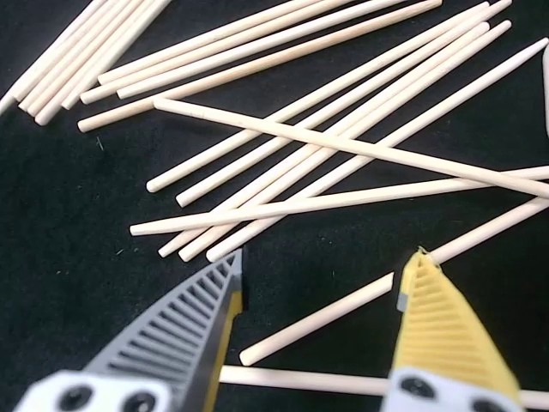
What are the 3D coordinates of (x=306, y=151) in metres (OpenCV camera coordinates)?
(0.016, -0.027, 0.179)

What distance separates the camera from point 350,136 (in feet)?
0.593

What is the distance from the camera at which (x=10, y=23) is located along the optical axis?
0.207m

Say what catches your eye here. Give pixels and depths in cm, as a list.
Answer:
- black table [69, 258]: 17.1 cm

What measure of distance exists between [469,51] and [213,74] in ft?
0.416

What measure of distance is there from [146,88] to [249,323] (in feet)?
0.401

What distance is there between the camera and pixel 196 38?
0.199 m

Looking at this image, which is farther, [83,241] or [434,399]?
[83,241]

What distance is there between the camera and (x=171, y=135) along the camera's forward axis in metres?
0.185

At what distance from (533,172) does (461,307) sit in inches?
3.59

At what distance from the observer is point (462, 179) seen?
0.171 metres

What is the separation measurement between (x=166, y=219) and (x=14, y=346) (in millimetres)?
82

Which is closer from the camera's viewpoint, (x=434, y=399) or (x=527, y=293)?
(x=434, y=399)

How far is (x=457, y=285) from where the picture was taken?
0.163m

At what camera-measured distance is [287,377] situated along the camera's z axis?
0.155 m

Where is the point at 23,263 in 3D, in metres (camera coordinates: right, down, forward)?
(-0.109, 0.023, 0.171)

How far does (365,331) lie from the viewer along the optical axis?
0.525 ft
